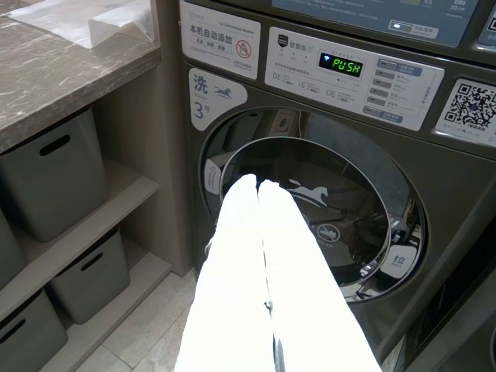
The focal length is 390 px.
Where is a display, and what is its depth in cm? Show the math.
Position in the image: (333, 63)
Edge pixels: (320, 59), (361, 70)
Span in pixels = sqrt((361 - 320)^2 + (70 - 59)^2) = 42 px
Actual span: about 6.7 cm
Depth = focal length * actual span / span in pixels = 390 * 6.7 / 42 = 62.2 cm
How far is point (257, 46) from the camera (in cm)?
68.2
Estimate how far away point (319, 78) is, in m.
0.650
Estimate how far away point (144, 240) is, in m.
1.455
